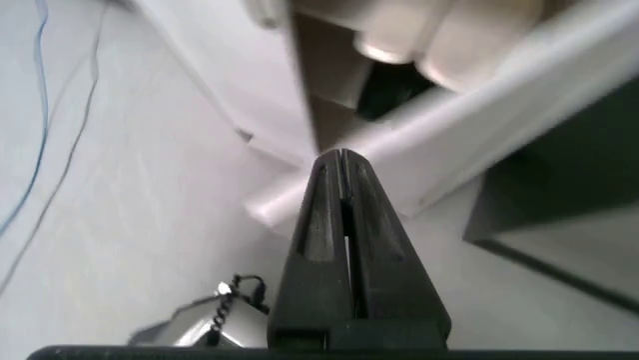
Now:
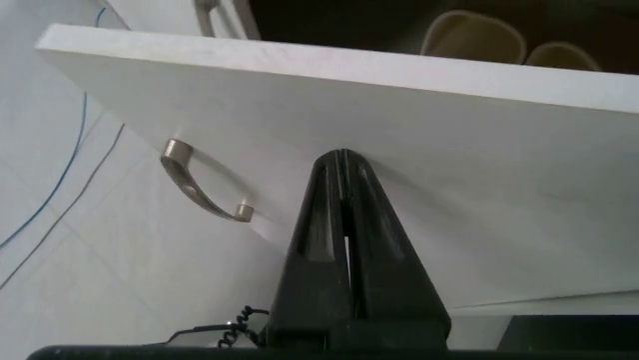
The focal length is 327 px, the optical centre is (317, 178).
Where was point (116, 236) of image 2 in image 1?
[113, 207]
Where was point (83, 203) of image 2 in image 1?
[70, 183]
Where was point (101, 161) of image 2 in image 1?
[77, 140]
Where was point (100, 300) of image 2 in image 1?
[113, 266]
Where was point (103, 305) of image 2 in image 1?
[117, 270]
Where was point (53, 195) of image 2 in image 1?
[35, 181]
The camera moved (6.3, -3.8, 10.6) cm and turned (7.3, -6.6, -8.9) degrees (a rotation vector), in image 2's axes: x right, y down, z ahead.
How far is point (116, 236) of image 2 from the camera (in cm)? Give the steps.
Match in image 1: (113, 207)
Lens distortion: small
Without the rotation = (113, 207) rotated by (-7.3, 6.6, 8.9) degrees = (155, 219)
Disparity in x = 155 - 116 = 39 px
Pixels from centre = 155 - 317 = -162 px
Depth = (focal length · move right - pixels from centre · move ahead) / disparity = (327 · 6.3 - (-162) · 10.6) / 39 = (2060.1 - (-1717.2)) / 39 = 3777.3 / 39 = 96.9 cm
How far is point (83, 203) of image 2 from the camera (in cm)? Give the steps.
Match in image 1: (70, 183)
Lens distortion: small
Without the rotation = (70, 183) rotated by (-7.3, 6.6, 8.9) degrees = (123, 190)
Disparity in x = 123 - 83 = 40 px
Pixels from centre = 123 - 317 = -194 px
Depth = (focal length · move right - pixels from centre · move ahead) / disparity = (327 · 6.3 - (-194) · 10.6) / 40 = (2060.1 - (-2056.4)) / 40 = 4116.5 / 40 = 102.9 cm
